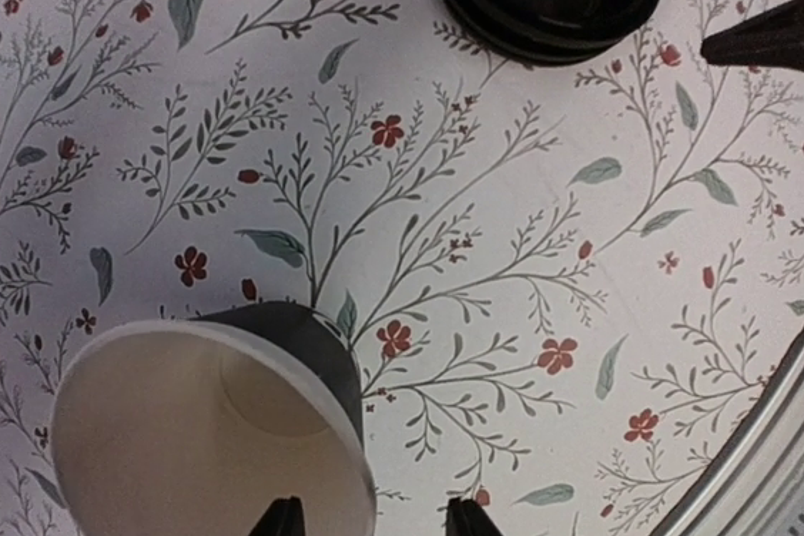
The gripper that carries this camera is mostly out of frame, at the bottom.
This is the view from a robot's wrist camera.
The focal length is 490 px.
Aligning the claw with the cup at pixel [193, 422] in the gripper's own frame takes 70 millimetres to the left and 39 millimetres down.
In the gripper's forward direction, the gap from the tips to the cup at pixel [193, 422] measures 69 millimetres.
